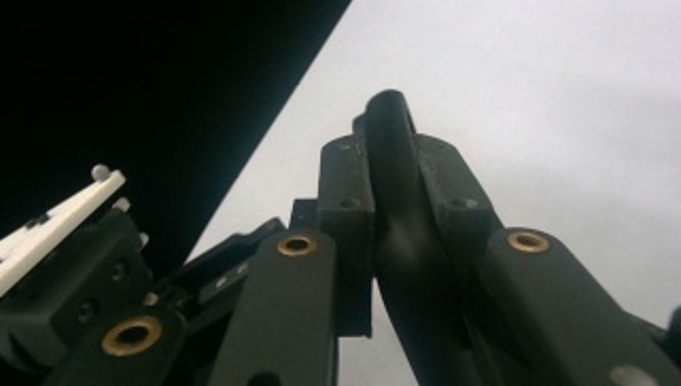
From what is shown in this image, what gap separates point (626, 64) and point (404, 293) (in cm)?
22.7

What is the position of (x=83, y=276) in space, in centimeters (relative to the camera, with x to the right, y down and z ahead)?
(-8.7, 2.8, 15.9)

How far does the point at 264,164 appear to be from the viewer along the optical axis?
49.2 centimetres

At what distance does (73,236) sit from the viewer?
0.170 metres

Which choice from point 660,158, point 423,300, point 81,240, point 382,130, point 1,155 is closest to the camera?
point 423,300

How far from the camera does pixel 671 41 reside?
22.7 cm

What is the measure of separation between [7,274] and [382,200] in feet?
0.376

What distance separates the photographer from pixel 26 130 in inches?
35.62

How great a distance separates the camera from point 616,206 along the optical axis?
8.30 inches

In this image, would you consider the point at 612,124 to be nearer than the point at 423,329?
No

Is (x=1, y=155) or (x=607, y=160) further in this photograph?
(x=1, y=155)

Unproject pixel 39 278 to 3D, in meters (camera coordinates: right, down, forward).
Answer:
(-0.098, 0.028, 0.153)

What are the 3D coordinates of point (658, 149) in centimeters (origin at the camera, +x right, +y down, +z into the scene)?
(14.7, -2.0, 20.8)

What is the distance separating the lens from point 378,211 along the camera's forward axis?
9.2 centimetres

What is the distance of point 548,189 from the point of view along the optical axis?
0.787 feet

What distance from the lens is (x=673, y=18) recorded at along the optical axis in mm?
231

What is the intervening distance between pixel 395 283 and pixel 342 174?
2.5 centimetres

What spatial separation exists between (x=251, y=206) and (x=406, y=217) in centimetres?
39.3

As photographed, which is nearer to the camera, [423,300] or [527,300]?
[527,300]

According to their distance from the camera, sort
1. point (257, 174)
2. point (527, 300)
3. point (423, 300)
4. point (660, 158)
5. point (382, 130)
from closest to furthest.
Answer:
point (527, 300)
point (423, 300)
point (382, 130)
point (660, 158)
point (257, 174)

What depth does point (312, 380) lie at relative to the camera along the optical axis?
0.166ft

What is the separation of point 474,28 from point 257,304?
33.2 cm

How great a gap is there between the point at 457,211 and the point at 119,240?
137mm
